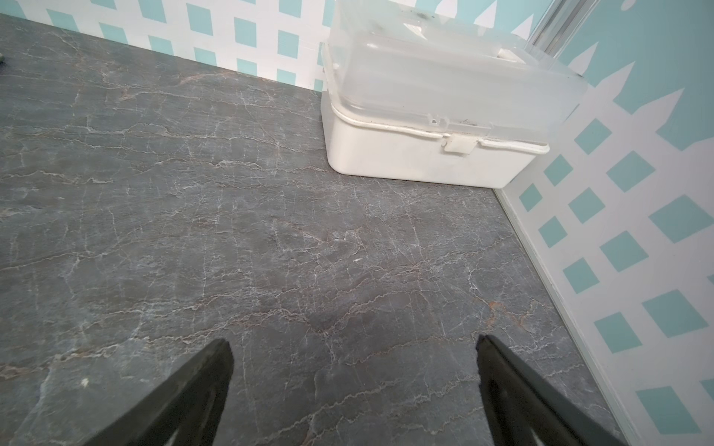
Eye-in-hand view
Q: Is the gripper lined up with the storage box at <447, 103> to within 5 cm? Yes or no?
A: No
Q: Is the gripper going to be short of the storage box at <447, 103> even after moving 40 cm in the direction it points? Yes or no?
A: No
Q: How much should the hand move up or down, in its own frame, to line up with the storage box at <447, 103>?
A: Up by 7.1 cm
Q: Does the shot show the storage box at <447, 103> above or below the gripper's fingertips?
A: Above
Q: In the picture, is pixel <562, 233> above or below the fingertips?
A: Above
